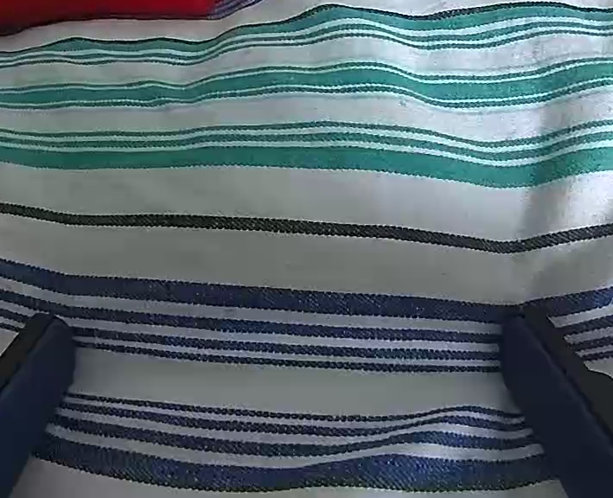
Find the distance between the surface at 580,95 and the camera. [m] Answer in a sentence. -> In camera coordinates, the surface at 580,95 has a depth of 0.113 m.
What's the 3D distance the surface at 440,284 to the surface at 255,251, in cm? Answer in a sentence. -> The distance of the surface at 440,284 from the surface at 255,251 is about 3.7 cm.
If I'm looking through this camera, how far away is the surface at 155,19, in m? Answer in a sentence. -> In camera coordinates, the surface at 155,19 has a depth of 0.149 m.
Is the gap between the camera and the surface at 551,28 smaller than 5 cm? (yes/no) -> no
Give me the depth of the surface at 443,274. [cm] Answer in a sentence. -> From the viewpoint of this photo, the surface at 443,274 is 9.9 cm away.
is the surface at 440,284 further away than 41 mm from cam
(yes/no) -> yes
